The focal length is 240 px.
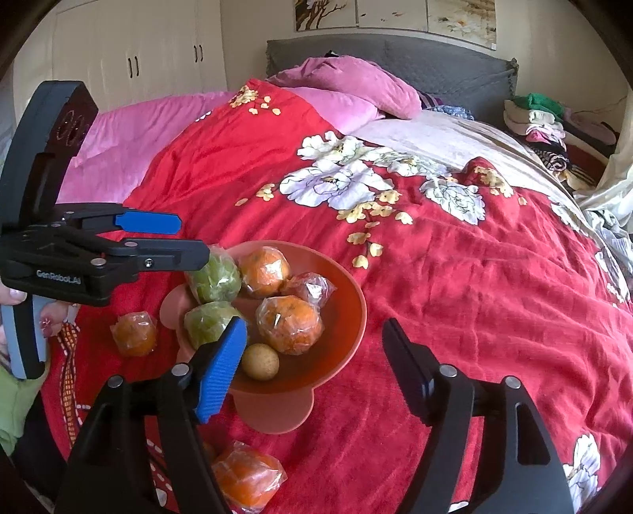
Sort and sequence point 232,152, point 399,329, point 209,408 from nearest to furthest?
1. point 209,408
2. point 399,329
3. point 232,152

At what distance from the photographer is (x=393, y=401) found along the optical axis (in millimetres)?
123

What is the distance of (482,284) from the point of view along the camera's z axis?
0.602 feet

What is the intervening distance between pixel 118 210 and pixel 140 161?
9.70 inches

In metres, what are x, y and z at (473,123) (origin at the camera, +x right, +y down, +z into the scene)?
(0.950, -0.815, 1.038)

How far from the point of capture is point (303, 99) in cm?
44.0

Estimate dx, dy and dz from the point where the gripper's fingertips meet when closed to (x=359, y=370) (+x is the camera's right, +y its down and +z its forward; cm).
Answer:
(2.9, 3.5, 1.5)

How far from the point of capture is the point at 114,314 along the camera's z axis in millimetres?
172

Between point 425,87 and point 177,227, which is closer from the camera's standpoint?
point 177,227

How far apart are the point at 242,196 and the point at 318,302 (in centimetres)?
20.4

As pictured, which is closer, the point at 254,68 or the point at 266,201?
the point at 266,201

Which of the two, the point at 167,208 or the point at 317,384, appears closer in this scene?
the point at 317,384

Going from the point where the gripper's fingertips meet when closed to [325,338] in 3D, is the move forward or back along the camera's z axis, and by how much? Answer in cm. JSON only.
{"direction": "forward", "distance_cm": 3.4}

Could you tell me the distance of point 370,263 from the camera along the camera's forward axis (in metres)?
0.218

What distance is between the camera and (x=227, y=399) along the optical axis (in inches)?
5.35

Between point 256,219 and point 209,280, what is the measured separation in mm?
120

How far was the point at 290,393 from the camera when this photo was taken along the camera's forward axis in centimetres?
12.2

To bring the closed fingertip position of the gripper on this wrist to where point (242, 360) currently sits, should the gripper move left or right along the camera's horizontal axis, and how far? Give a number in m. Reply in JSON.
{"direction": "left", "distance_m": 0.048}

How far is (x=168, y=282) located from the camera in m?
0.213

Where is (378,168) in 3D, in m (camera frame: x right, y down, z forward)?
(0.107, -0.153, 0.371)

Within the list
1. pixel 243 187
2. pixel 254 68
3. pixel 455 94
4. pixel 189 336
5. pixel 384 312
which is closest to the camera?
pixel 189 336

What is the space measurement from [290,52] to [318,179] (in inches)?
82.79

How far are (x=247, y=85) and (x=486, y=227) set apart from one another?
1.691 ft

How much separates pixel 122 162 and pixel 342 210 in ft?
1.265

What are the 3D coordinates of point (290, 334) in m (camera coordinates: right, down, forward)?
(-0.014, 0.046, 0.146)

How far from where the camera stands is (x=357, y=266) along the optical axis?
215 mm

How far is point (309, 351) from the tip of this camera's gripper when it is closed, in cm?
3.9
